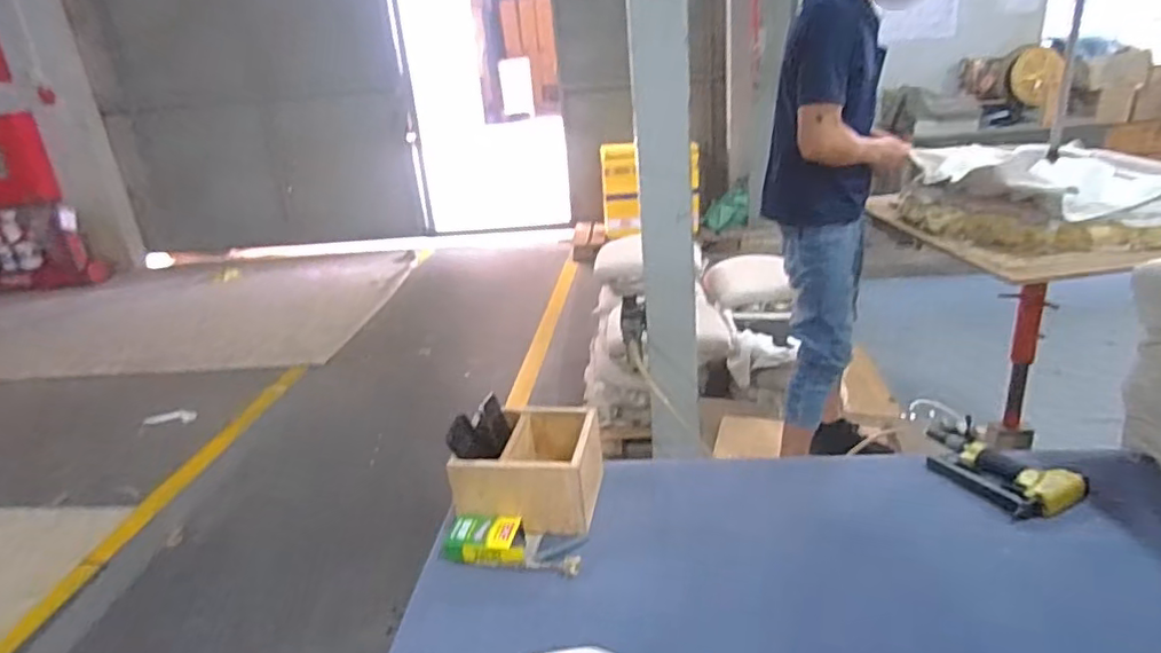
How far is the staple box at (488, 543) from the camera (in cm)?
108.4
